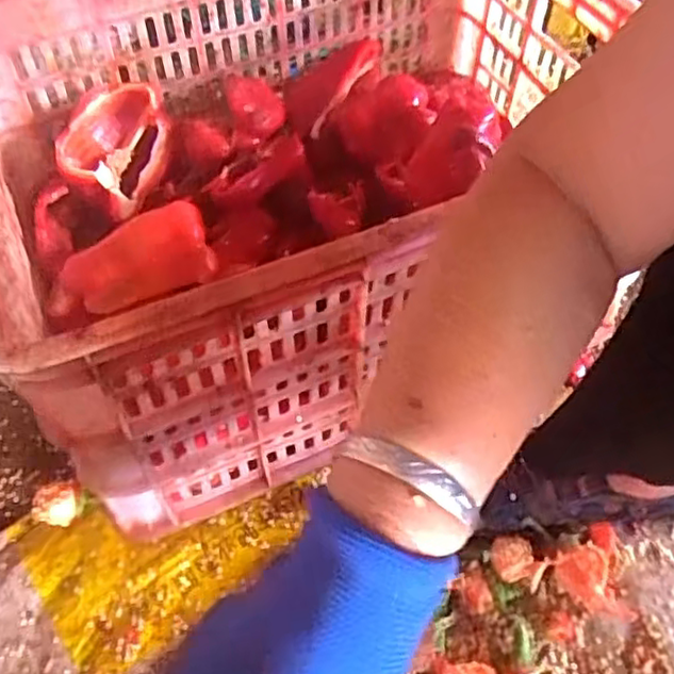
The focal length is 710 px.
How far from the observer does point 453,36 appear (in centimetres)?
75.8

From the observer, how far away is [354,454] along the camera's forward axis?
0.892 ft

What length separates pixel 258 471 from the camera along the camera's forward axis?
0.60m

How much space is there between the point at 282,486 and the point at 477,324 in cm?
37.6

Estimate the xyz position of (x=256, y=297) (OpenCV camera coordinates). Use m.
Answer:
(-0.044, -0.022, 0.382)

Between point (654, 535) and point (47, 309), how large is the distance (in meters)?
0.52

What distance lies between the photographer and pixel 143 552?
585 mm

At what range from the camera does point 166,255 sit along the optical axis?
0.54 meters

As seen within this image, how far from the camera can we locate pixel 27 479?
0.63 meters

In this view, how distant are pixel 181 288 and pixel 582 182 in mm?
342

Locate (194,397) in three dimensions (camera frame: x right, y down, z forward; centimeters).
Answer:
(-9.3, 3.9, 46.4)

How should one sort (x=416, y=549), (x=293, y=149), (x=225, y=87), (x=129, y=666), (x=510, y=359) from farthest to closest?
(x=225, y=87) → (x=293, y=149) → (x=129, y=666) → (x=510, y=359) → (x=416, y=549)

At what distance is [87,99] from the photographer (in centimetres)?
62.4

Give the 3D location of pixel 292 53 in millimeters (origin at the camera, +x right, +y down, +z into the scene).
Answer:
(-45, -281, 685)

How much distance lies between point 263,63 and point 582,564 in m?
0.52

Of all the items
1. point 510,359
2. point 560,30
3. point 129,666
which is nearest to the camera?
point 510,359

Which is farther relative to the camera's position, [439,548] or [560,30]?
[560,30]

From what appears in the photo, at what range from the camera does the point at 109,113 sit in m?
0.62

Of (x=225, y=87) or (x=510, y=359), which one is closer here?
(x=510, y=359)

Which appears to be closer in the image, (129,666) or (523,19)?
(129,666)

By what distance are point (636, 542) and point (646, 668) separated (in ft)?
0.31

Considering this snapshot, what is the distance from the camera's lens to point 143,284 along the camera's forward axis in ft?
1.76

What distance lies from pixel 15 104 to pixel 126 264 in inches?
7.83
